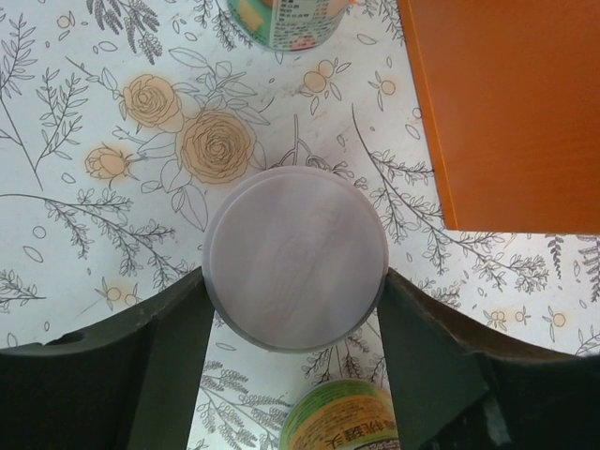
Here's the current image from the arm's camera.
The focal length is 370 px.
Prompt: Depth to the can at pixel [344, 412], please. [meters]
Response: Around 0.169 m

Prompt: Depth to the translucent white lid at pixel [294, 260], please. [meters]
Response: Around 0.126 m

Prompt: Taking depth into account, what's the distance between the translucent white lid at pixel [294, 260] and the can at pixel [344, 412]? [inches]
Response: Around 3.5 in

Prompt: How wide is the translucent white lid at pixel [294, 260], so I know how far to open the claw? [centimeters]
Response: Around 6.5 cm

